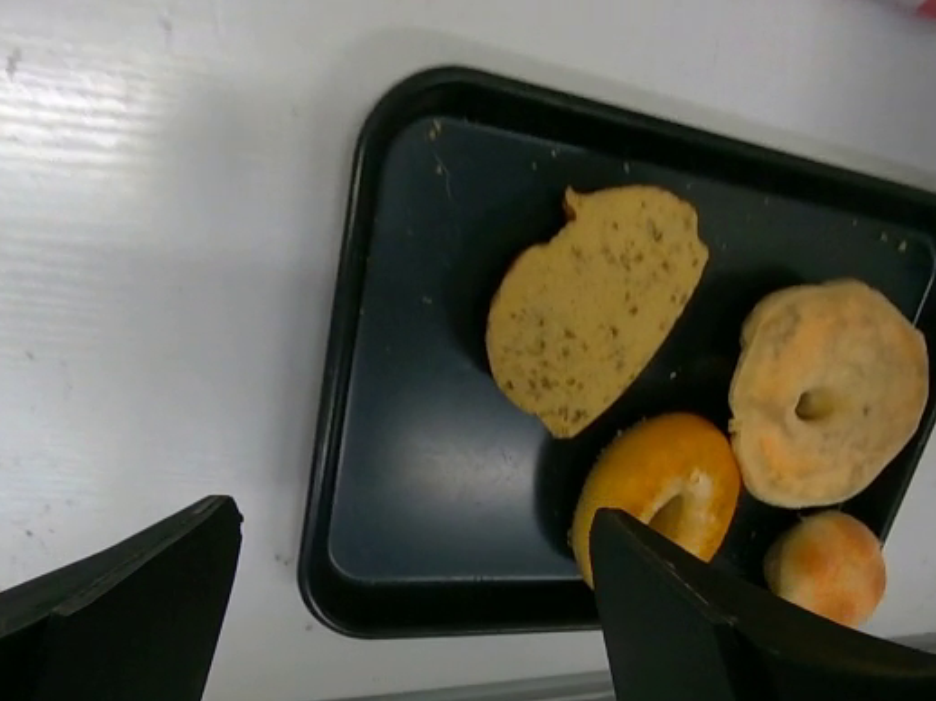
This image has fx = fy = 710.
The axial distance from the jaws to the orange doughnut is 0.105 m.
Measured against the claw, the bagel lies right.
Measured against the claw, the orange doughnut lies right.
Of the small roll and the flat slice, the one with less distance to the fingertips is the flat slice.
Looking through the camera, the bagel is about 0.335 m away.
